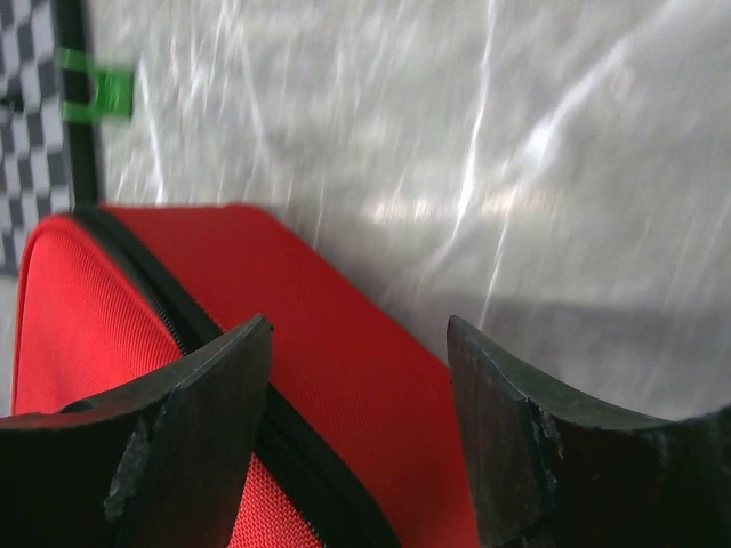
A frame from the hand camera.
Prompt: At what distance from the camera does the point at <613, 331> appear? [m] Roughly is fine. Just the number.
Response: 0.16

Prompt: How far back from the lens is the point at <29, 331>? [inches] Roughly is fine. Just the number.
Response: 9

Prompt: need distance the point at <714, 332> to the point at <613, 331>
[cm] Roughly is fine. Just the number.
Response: 3

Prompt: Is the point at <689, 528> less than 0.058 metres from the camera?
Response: Yes

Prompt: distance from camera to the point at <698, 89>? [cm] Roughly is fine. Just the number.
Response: 14

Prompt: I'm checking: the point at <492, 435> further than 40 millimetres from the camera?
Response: Yes

